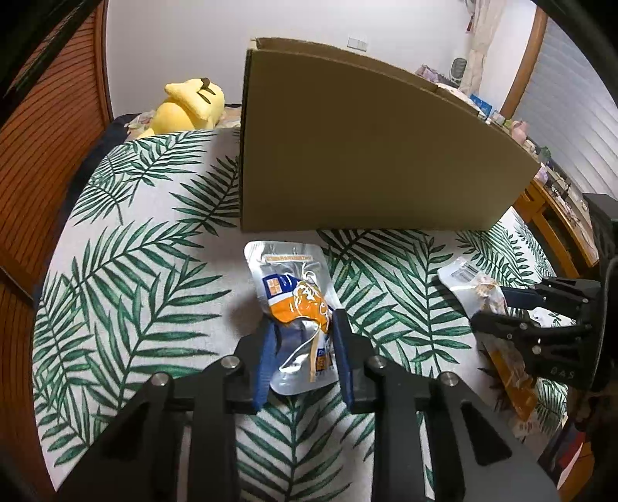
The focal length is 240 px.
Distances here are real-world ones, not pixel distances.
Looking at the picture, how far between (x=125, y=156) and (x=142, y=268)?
0.586ft

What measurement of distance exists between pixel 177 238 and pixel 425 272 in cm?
19.7

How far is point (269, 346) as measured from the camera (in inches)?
3.82

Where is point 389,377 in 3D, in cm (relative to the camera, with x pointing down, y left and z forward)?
(4.1, -2.8, 6.9)

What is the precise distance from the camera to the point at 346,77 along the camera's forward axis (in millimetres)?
85

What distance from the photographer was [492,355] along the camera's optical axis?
13.9 centimetres

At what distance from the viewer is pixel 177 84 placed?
52.2 cm

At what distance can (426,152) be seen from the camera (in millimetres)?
131

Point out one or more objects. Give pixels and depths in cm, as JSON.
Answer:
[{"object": "yellow plush toy", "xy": [189, 106], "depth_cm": 55.3}, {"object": "tall cardboard box", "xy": [359, 154], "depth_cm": 12.7}, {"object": "palm-leaf tablecloth", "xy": [135, 278], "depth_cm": 12.8}, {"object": "orange label", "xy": [295, 309], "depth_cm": 10.9}]

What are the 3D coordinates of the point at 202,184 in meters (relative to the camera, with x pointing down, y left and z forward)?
(-0.065, 0.095, 0.193)

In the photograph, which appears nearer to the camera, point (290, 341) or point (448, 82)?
point (290, 341)

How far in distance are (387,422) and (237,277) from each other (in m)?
0.12

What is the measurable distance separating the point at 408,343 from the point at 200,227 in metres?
0.17

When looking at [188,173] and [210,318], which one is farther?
[188,173]

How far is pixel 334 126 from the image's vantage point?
10.8cm

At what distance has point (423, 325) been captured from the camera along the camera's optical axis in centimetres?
15.1

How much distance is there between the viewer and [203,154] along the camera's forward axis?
0.727ft

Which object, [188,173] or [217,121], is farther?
[217,121]
